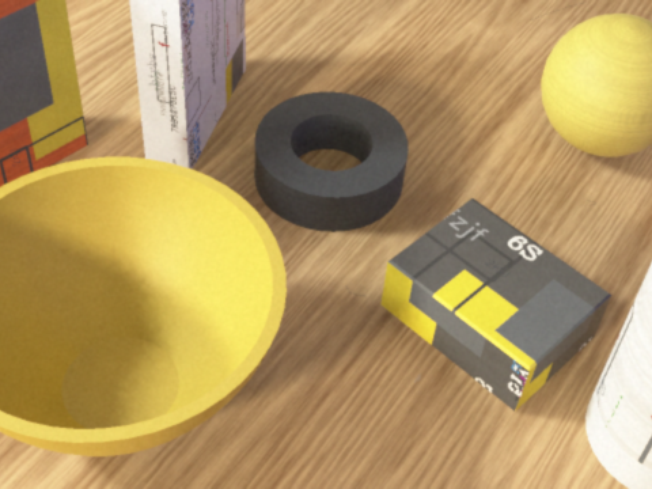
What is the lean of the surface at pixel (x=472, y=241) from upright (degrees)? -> 90
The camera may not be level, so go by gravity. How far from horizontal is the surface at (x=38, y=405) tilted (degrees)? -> 54
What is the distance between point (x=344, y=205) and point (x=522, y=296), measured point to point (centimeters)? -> 7.7
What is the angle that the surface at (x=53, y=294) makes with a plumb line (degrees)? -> 34
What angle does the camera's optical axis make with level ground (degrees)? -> 48
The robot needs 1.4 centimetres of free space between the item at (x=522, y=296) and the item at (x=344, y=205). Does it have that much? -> yes
